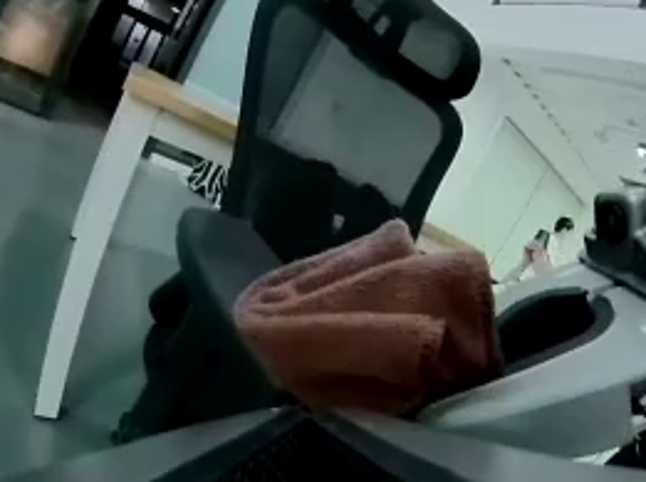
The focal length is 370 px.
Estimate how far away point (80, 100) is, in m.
2.665
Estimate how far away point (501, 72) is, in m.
3.670
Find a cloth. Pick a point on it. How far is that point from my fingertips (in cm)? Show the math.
Where the fingertips would meet: at (331, 399), depth: about 11.0 cm
Cloth: at (370, 325), depth: about 11.0 cm
Ahead = object depth - fingertip depth = 11.0 - 11.0 = 0.0 cm
Right of the fingertips: about 1.2 cm
Down from the fingertips: about -2.4 cm
Straight-line distance = sqrt(ahead^2 + right^2 + down^2) = sqrt(0.0^2 + 1.2^2 + (-2.4)^2) = 2.7 cm
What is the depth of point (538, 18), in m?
2.622
